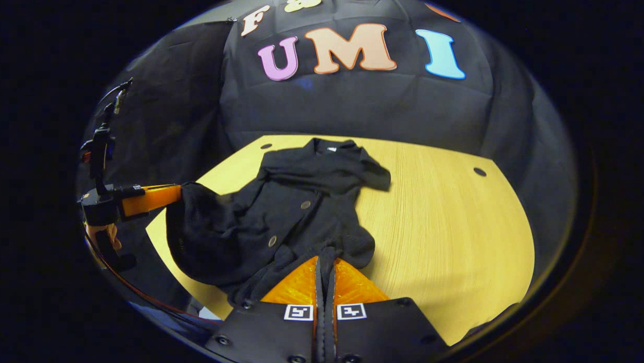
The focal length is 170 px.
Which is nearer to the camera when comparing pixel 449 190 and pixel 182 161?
pixel 449 190

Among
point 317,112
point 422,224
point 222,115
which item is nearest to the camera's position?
point 422,224

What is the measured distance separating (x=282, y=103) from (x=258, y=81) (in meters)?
0.219

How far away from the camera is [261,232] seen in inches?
10.35

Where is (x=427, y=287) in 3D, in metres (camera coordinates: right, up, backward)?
(0.148, -0.158, -0.159)

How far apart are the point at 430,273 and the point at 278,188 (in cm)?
34.8

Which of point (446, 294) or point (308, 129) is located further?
point (308, 129)

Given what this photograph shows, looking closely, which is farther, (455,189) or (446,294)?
(455,189)

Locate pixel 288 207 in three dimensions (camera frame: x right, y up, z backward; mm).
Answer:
(-63, -54, -318)

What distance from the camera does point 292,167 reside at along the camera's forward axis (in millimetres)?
396

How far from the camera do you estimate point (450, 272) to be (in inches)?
6.61

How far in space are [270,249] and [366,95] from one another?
2.314ft

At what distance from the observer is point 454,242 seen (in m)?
0.212

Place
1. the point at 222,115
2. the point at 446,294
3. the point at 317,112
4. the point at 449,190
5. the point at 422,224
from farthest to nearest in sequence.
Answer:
the point at 222,115
the point at 317,112
the point at 449,190
the point at 422,224
the point at 446,294

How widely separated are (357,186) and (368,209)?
64mm

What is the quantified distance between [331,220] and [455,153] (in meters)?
0.594

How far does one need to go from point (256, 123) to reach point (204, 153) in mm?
430

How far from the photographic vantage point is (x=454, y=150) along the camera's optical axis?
0.537 m

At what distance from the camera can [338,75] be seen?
2.013 feet

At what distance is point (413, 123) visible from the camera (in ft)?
1.933

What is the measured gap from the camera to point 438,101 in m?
0.484

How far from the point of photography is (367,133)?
2.368 feet

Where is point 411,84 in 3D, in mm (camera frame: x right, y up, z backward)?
(342, 439, -501)
